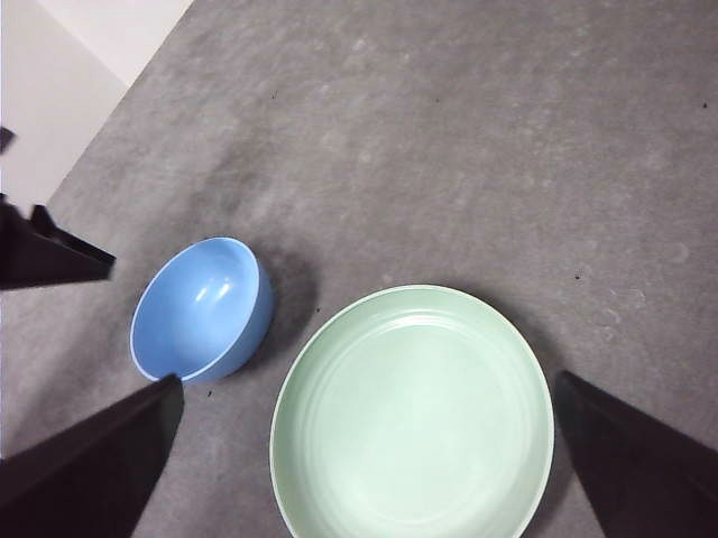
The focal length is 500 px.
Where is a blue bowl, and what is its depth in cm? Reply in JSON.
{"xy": [203, 314], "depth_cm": 49.5}
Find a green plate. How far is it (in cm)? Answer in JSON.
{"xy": [412, 425], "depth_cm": 35.5}
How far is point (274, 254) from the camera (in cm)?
50.4
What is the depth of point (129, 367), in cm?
51.7
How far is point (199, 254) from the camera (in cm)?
48.5
